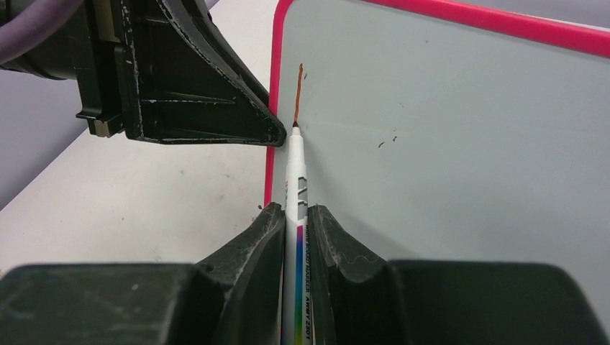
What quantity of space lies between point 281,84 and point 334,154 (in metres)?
0.049

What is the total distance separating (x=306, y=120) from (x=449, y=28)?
84 millimetres

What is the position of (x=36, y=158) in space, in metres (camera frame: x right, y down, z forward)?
(-0.432, -0.022, 0.500)

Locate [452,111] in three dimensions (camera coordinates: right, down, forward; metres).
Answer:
(0.059, -0.024, 0.123)

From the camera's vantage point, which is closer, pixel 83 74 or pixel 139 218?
pixel 83 74

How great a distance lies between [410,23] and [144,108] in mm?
134

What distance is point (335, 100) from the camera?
156 mm

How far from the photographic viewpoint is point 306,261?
0.114 meters

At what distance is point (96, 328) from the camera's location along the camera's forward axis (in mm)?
28

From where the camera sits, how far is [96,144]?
1.621ft

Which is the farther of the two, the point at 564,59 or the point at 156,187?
the point at 156,187

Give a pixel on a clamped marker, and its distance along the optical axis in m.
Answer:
(295, 169), 0.144 m

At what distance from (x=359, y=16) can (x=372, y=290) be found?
12.3cm

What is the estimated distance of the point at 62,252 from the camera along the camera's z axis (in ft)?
1.331

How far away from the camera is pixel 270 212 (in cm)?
12.4

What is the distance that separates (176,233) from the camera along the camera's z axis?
15.23 inches

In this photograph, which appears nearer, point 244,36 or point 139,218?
point 139,218

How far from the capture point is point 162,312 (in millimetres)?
29

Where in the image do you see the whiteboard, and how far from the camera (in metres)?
[446, 159], 0.133 metres
